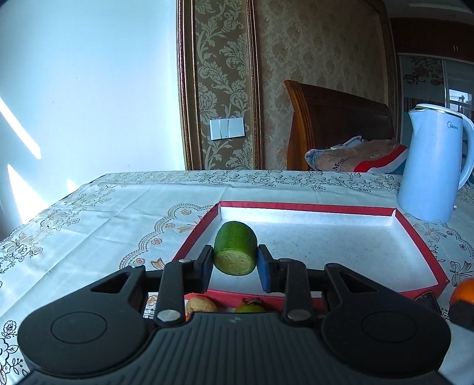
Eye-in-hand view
Estimate how far from the lens the green fruit at [236, 241] is. Measure in metres. Leave out the unit. 0.143
Before I pick it up, is the green fruit at [236, 241] wider than 0.014 m? Yes
depth from camera for the wooden headboard at [328, 116]
Measure in metres. Leave out the unit. 1.281
Find the depth of the red-rimmed white tray at [374, 241]. Measure in metres. Leave out the unit. 0.290
